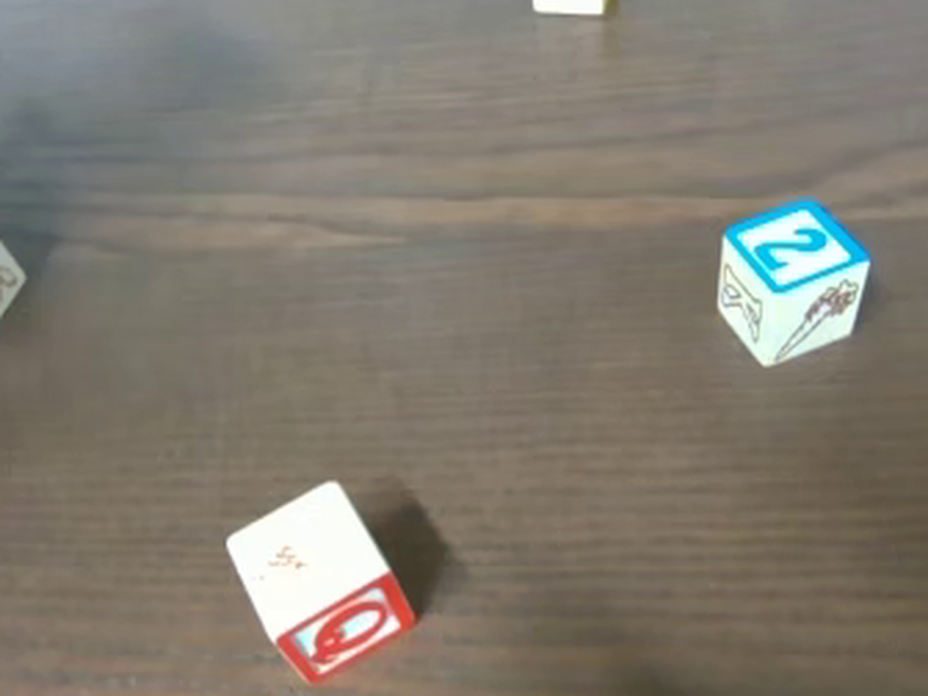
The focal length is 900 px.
Horizontally in the image, is the white cube at <794, 269> on the left or the right of the block at <316, 573>? -> right
Is the white cube at <794, 269> narrower than a width of 0.026 metres? -> No.
For moving the block at <316, 573> to the white cube at <794, 269>, state the direction in the image: up or down. -> up
Is the block at <316, 573> wider than 0.019 metres in width? -> Yes.
